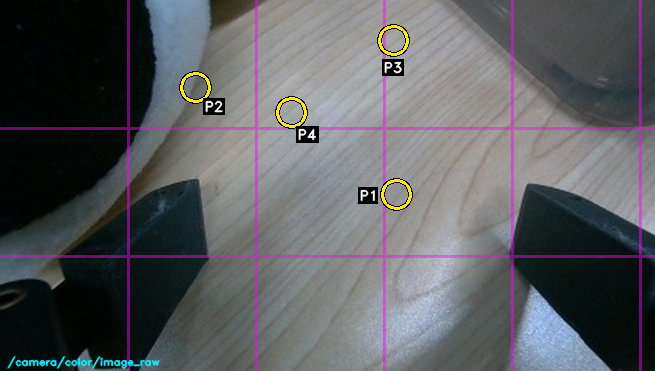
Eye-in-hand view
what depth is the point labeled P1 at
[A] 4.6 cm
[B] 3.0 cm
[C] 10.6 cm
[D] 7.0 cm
C
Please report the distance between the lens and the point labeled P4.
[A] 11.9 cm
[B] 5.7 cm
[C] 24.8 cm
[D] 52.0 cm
A
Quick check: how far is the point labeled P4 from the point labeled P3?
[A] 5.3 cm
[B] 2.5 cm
A
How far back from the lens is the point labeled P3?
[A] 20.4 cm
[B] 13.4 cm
B
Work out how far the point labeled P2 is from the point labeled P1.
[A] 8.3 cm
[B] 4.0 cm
A
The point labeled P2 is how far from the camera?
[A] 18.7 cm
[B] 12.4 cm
B
